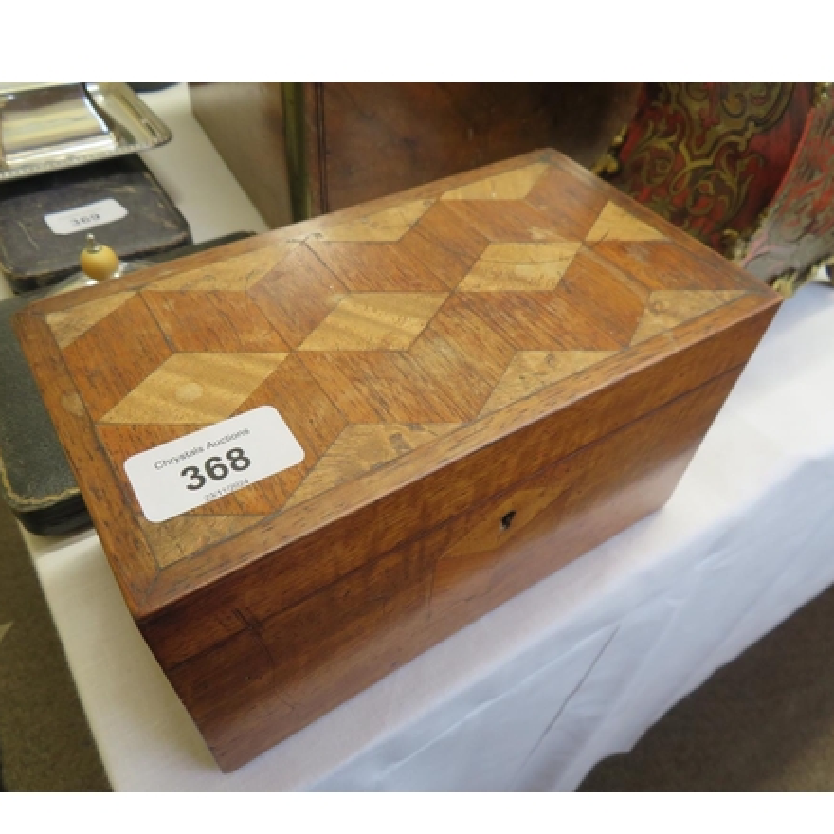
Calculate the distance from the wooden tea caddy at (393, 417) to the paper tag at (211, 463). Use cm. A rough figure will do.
5
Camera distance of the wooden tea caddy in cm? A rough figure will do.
28
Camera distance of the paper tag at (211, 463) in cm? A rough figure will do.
26
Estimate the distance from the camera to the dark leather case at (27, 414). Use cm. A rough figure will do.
38
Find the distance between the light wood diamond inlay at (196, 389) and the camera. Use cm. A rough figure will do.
28
